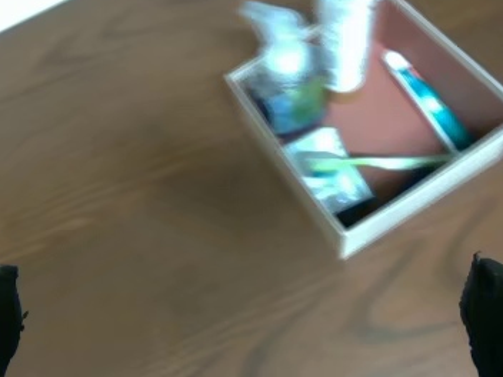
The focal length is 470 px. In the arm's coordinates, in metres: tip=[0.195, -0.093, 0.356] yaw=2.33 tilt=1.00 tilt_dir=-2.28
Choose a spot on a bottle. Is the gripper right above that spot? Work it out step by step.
Bottle: at (287, 80)
Where the gripper would land: (293, 369)
Error right in the image ≈ 0.012 m
Error up in the image ≈ 0.228 m
Image right, in the arm's axes = (cos(yaw), sin(yaw)) = (cos(2.33), sin(2.33)) = (-0.688, 0.725)
Image up, in the arm's axes = (-sin(yaw), cos(yaw)) = (-0.725, -0.688)
Move = error right × image right + error up × image up = 0.012 × (-0.688, 0.725) + 0.228 × (-0.725, -0.688) = (-0.174, -0.148) m
New position = tip + move = (0.195, -0.093) + (-0.174, -0.148) = (0.021, -0.241) m
Distance to move = √((-0.174)² + (-0.148)²) = 0.228 m
Lined up (within 0.02 m)? 0.228 ≥ 0.02, so no
